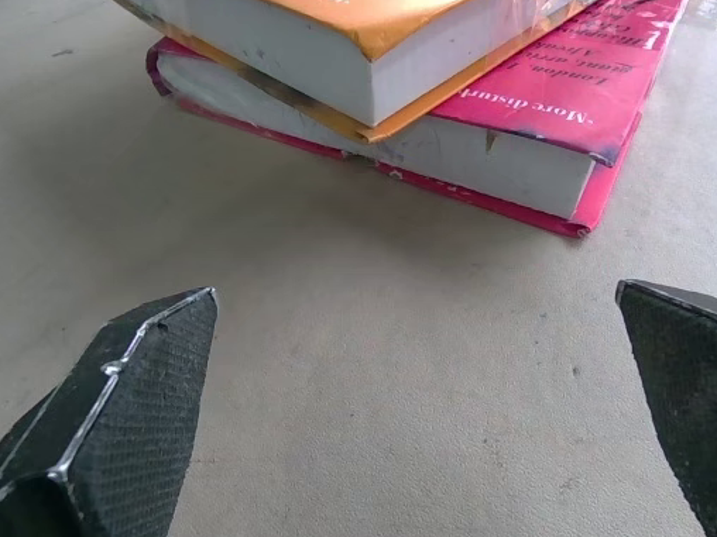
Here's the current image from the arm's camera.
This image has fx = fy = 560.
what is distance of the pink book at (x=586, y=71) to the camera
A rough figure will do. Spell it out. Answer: One hundred sixty-one millimetres.
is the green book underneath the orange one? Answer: no, the one underneath is pink
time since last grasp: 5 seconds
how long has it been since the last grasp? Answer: 5 seconds
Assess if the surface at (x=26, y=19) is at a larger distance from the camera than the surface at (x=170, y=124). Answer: Yes.
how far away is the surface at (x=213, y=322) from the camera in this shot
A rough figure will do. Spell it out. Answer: One hundred one millimetres.
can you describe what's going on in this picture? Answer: two thick hardback books are stacked on a plain greyish surface, with an orange one resting on a pink one. the dark tips of a gripper reach in from the left and right, with nothing held between them.
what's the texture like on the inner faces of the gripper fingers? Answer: they're dark and rough, with a fine grid-like pattern on the left one.
